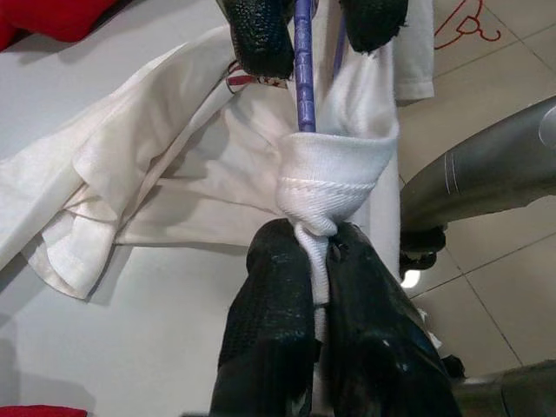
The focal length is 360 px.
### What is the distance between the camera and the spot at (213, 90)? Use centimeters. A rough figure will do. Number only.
25

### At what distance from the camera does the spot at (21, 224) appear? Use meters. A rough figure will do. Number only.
0.25

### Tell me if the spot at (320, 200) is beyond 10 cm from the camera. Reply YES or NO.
NO

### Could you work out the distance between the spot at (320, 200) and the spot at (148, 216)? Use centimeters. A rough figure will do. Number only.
19

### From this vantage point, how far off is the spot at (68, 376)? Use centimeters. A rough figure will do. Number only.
22

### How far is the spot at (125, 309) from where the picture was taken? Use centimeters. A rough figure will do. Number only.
23

